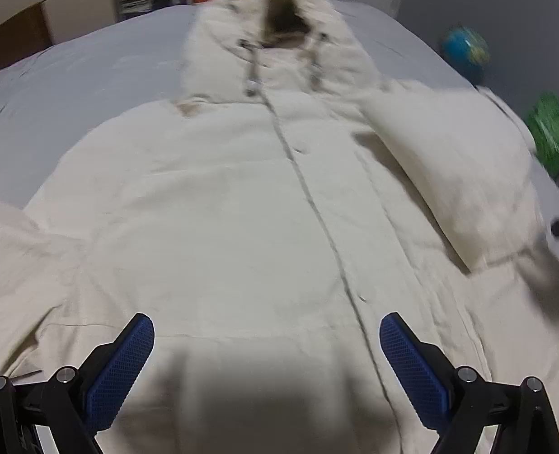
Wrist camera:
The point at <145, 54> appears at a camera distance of 43.5 cm.
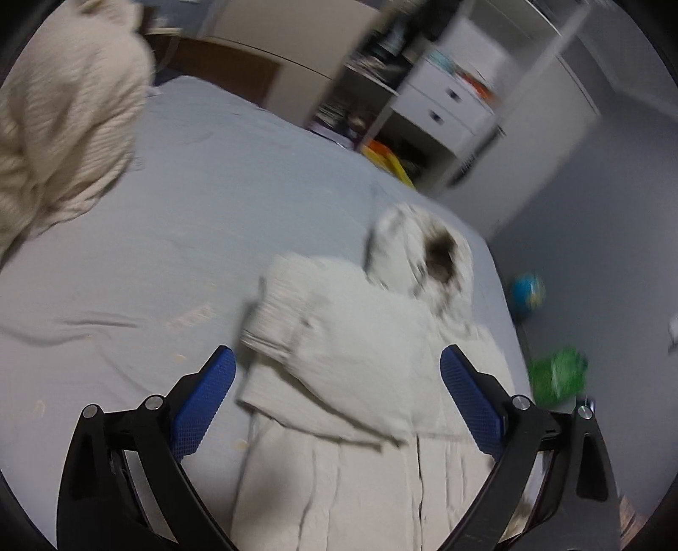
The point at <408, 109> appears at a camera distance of 127.6 cm.
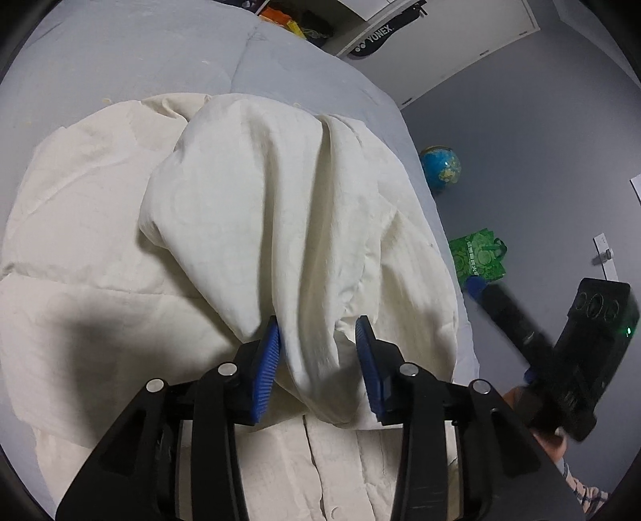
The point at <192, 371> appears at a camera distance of 14.6 cm.
